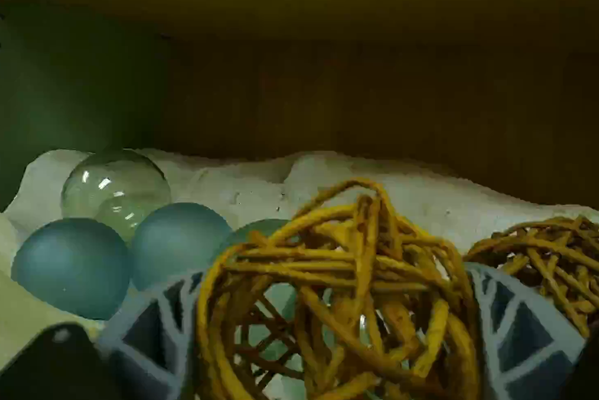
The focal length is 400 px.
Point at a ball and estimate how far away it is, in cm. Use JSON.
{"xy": [73, 263], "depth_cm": 25.9}
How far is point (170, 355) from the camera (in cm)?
7.9
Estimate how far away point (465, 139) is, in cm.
41.0
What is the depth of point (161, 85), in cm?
59.5
